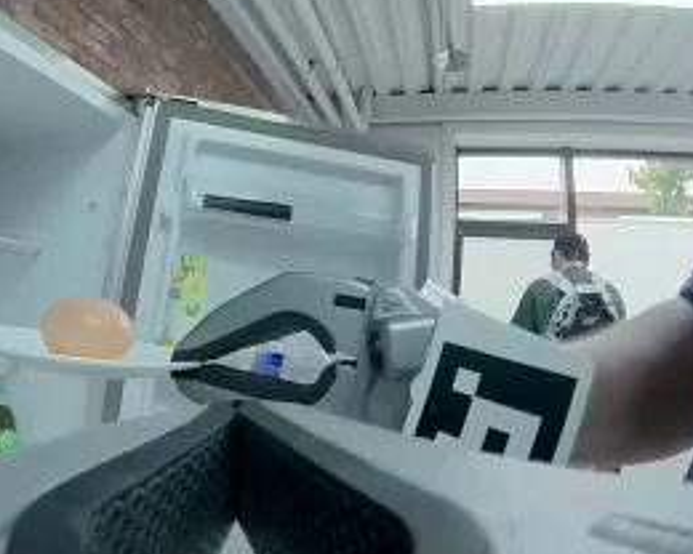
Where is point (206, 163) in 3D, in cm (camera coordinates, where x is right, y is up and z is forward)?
(-20.7, 16.9, 56.0)

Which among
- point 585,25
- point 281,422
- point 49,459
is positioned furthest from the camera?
point 585,25

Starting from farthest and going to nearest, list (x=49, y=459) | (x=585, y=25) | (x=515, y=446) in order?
(x=585, y=25) → (x=515, y=446) → (x=49, y=459)

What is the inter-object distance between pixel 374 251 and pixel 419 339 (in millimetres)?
474

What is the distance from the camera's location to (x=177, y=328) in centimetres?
49.9

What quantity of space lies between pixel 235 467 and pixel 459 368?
0.10 metres

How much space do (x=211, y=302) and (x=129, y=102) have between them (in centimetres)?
37.0

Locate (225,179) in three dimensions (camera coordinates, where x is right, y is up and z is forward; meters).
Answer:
(-0.178, 0.144, 0.565)

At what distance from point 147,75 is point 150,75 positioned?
0.02 metres

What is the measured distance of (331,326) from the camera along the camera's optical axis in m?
0.21

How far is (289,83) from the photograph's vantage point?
100.80 inches

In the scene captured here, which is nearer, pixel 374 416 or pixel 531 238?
pixel 374 416

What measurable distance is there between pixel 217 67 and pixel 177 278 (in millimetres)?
1940

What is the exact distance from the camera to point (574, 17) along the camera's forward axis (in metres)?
2.28

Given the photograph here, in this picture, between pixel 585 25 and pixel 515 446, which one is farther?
pixel 585 25

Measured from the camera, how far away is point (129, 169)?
55.7 cm

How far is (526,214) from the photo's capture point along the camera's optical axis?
3.62m

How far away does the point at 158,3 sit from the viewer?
1388 mm

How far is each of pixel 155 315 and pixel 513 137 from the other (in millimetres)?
3638

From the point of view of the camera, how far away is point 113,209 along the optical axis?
55.5 cm

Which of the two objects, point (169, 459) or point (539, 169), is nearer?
point (169, 459)

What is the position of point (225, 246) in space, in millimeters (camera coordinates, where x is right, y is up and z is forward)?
(-170, 41, 551)

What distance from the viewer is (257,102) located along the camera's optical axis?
2560 mm
